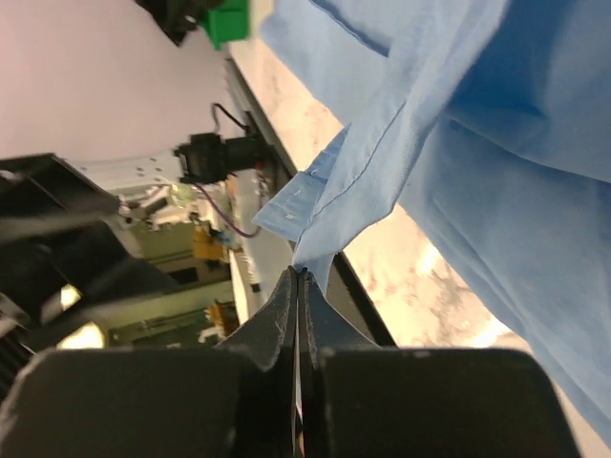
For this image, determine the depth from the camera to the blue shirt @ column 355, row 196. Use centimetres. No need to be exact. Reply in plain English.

15 centimeters, roughly.

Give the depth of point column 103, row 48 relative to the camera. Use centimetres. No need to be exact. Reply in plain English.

About 76 centimeters.

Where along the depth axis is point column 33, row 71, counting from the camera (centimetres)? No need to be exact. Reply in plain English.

Depth: 74 centimeters.

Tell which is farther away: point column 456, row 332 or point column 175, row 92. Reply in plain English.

Point column 175, row 92 is further.

